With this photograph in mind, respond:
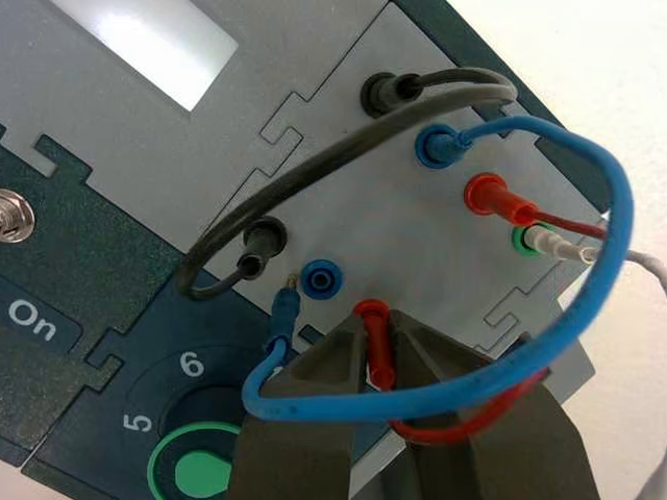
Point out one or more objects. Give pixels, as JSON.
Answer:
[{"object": "red wire", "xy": [471, 422]}]

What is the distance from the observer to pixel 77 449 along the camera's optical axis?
0.159 m

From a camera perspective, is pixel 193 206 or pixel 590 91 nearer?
pixel 193 206

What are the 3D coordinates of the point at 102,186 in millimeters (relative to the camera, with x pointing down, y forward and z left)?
(-18, 132, 67)

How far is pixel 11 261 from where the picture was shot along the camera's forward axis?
0.138 meters

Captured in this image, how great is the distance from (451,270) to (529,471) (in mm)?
81

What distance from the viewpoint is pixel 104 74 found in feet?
0.403

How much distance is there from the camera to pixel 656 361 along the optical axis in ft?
0.865

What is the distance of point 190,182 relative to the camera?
13.2cm

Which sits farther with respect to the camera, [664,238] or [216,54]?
[664,238]

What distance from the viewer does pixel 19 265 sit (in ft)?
0.454

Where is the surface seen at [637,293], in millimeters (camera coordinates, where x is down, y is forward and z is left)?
(25, 249, -176)

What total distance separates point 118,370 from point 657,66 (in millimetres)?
269

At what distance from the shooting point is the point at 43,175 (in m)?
0.130

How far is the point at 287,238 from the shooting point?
0.138 m

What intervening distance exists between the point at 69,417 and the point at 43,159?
0.289ft

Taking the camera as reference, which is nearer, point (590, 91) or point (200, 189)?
point (200, 189)

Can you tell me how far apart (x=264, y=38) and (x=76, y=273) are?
9.1cm
